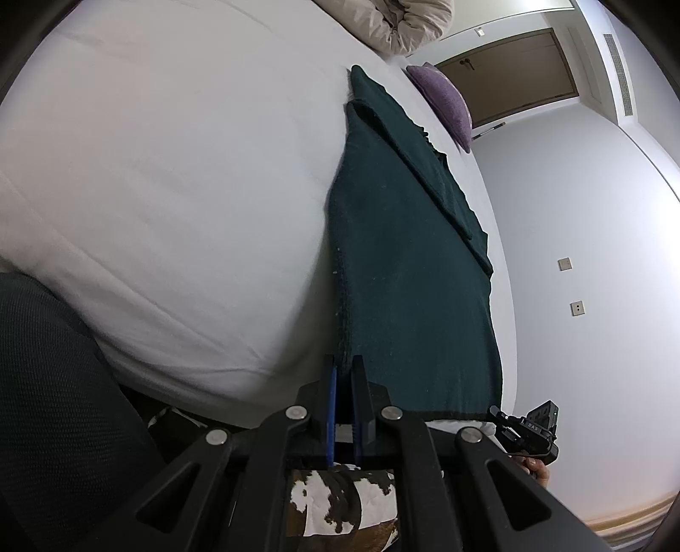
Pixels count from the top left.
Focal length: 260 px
Q1. Where in the image can you see the purple pillow?
A1. <446, 102>

Q2. Can you see the dark green garment?
A2. yes

Q3. Tell me how far into the scene the white bed seen at <170, 170> sits, measured from the camera.
A3. roughly 0.106 m

Q4. Where in the image can you see a cowhide-patterned rug?
A4. <340, 501>

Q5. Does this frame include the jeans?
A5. no

